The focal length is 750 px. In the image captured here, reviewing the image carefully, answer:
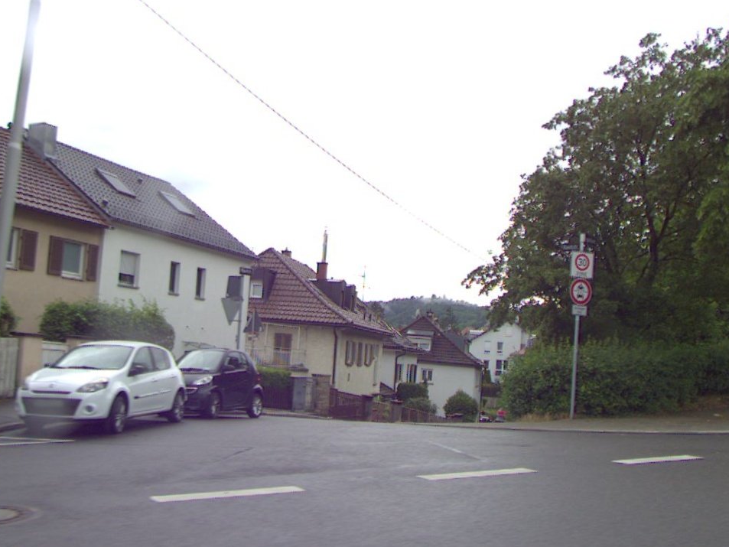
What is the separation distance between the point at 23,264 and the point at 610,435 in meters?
15.3

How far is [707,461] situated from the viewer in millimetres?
9459

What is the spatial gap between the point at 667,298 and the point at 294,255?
82.3 feet

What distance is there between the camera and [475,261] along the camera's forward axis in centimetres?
2326

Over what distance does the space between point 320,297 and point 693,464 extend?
91.1 ft

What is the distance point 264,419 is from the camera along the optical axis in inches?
574

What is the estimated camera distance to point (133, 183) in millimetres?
27712

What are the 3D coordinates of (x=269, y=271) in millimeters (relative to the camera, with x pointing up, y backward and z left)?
(93, -37820, 4845)

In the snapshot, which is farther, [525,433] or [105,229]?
[105,229]

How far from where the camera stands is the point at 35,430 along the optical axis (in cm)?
1113

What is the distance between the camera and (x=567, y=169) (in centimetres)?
2450

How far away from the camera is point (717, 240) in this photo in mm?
20588

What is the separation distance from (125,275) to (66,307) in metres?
6.25

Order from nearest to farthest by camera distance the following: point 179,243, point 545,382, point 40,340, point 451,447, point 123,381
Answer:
point 451,447
point 123,381
point 40,340
point 545,382
point 179,243

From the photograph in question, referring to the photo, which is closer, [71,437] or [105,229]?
[71,437]

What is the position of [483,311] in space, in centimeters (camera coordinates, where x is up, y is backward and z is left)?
(-113, -2318, -348)

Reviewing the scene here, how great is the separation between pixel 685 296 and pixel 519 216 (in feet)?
17.5

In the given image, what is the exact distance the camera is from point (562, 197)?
2257 cm

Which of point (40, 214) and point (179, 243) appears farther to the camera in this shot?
point (179, 243)

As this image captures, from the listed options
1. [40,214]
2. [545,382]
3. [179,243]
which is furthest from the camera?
[179,243]

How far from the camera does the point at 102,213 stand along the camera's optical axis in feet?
72.3

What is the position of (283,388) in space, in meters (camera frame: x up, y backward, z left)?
(-3.70, -25.06, 2.76)

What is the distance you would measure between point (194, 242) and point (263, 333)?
421 inches
